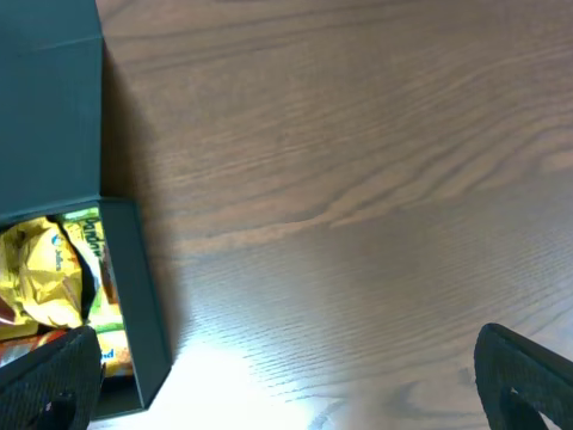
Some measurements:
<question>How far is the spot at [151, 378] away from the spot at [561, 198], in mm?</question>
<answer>Approximately 445 millimeters</answer>
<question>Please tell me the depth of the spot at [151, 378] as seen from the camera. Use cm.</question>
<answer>Approximately 33.8 centimeters</answer>
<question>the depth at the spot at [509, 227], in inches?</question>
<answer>Approximately 16.0 inches</answer>
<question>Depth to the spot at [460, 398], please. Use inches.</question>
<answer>Approximately 16.3 inches</answer>
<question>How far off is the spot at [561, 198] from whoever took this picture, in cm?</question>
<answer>Approximately 40.8 centimeters</answer>
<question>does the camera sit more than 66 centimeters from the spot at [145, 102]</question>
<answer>No</answer>
